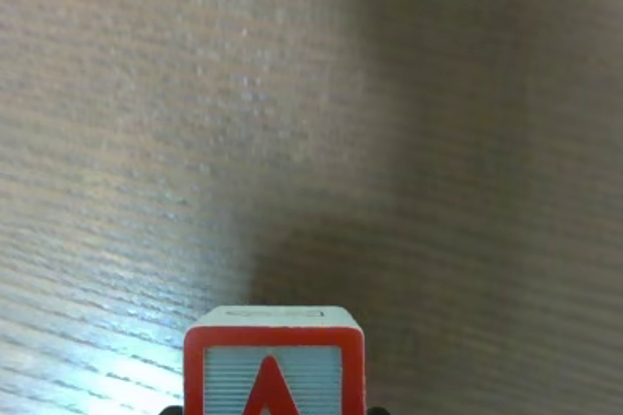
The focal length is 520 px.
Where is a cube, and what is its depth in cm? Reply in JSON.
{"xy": [275, 357], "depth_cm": 8.3}
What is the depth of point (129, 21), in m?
0.137
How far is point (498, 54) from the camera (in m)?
0.133
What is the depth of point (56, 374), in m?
0.135
